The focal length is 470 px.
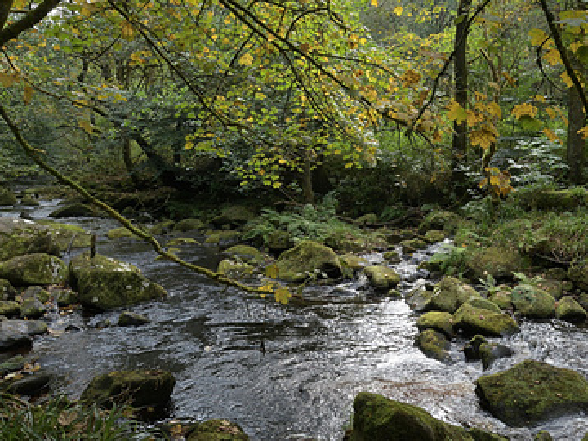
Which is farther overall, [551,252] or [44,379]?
[551,252]

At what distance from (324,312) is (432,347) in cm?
243

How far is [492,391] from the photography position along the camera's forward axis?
16.7 ft

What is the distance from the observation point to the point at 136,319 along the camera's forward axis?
26.9 feet

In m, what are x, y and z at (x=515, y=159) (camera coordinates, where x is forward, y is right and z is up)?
(12.26, 6.31, 1.74)

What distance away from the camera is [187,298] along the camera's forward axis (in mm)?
9454

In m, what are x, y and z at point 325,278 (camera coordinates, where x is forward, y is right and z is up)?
(10.28, 0.77, -1.26)

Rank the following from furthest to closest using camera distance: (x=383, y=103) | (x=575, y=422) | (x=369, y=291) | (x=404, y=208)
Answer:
(x=404, y=208) → (x=369, y=291) → (x=575, y=422) → (x=383, y=103)

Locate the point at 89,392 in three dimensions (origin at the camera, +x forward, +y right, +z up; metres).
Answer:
(5.51, -2.09, -1.82)

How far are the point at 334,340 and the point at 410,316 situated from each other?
1.60 meters

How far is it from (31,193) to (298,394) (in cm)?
2054

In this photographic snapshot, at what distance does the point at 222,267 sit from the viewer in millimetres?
9484

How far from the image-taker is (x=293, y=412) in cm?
544

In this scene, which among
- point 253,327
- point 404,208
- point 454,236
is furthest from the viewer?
point 404,208

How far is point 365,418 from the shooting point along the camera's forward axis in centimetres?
362

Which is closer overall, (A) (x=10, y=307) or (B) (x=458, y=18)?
(B) (x=458, y=18)

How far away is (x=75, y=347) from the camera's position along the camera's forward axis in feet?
24.1

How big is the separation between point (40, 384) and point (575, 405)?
20.1ft

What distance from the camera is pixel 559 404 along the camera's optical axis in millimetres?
4773

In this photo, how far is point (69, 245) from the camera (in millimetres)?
12314

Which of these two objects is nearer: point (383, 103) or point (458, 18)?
point (458, 18)

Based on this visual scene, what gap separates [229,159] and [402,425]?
13.3 metres

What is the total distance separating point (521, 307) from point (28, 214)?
1717 cm
